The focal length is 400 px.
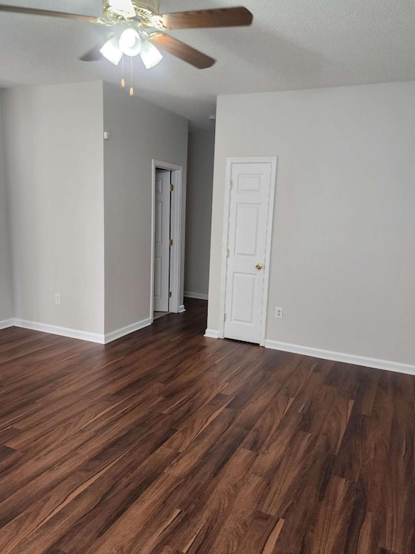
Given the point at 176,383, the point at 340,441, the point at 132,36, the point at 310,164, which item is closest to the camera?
the point at 132,36

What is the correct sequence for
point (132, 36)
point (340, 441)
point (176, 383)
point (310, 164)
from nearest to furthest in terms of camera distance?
point (132, 36) → point (340, 441) → point (176, 383) → point (310, 164)

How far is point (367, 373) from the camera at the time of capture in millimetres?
3830

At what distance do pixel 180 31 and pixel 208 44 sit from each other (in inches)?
9.9

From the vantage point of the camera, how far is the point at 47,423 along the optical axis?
9.05ft

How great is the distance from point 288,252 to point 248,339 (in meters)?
1.10

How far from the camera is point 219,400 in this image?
10.4ft

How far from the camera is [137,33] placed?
2.26 metres

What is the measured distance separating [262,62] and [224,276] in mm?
2229

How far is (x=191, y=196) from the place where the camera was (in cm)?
682

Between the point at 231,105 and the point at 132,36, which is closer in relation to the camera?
the point at 132,36

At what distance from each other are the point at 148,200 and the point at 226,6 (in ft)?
9.01

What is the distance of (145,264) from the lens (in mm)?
5044

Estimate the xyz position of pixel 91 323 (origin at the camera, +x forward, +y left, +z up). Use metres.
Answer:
(4.50, 1.30, -0.52)

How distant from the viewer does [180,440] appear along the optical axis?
2.60m

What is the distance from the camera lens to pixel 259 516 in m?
1.98

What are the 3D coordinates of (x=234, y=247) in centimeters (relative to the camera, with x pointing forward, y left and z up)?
(455, -31, 33)

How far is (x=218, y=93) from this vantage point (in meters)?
4.26

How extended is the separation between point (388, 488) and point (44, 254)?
4119 millimetres

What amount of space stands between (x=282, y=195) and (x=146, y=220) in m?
1.72

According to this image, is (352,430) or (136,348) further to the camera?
(136,348)

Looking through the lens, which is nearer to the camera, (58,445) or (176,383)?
(58,445)

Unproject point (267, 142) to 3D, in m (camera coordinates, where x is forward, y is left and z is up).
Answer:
(4.24, -0.64, 1.42)
